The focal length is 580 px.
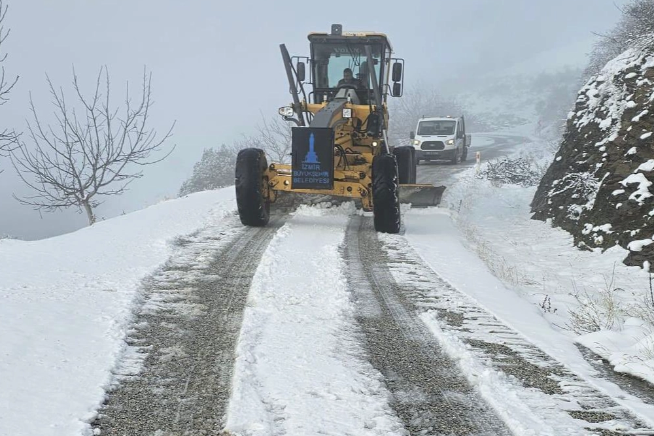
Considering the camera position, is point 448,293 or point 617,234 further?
point 617,234

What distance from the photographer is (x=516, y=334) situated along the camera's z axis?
15.1ft

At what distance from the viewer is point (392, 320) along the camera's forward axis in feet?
16.1

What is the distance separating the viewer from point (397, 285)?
6181mm

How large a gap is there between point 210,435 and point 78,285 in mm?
3204

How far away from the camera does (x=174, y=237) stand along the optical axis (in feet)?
27.5

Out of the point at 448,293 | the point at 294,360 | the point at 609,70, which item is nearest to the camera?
the point at 294,360

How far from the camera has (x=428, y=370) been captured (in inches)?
148

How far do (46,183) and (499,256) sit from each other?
1399cm

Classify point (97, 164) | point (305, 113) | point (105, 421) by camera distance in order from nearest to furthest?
point (105, 421)
point (305, 113)
point (97, 164)

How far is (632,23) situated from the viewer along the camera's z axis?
18.8 m

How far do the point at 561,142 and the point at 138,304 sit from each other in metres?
12.9

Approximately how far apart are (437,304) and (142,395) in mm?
2940

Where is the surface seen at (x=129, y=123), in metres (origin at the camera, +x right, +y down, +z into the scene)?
(-6.18, -2.95, 18.04)

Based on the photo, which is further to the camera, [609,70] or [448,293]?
[609,70]

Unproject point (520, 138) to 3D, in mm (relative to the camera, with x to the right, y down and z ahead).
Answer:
(22147, -9149, 66415)

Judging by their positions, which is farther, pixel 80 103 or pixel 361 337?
pixel 80 103

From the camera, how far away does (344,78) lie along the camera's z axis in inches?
442

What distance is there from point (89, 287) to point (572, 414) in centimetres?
426

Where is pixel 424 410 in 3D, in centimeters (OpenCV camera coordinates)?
(53, 105, 319)

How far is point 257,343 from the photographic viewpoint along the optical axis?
4142mm

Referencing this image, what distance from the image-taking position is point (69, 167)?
17.9 metres

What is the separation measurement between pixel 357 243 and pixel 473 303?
3361 millimetres
